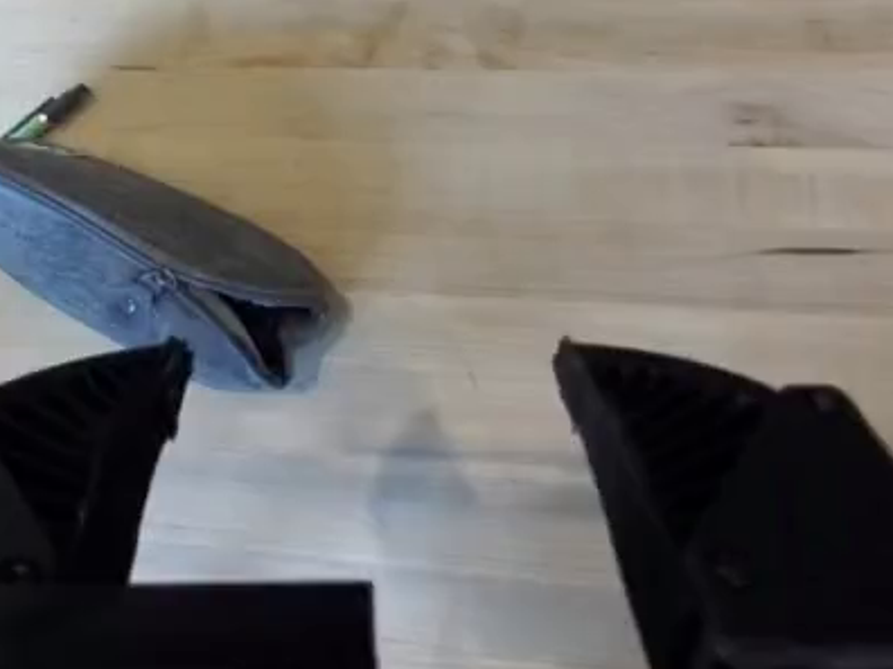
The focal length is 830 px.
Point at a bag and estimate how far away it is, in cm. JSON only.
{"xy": [118, 257], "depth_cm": 40.4}
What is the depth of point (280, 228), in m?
0.479
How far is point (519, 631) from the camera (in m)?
0.409
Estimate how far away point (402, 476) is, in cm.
43.6
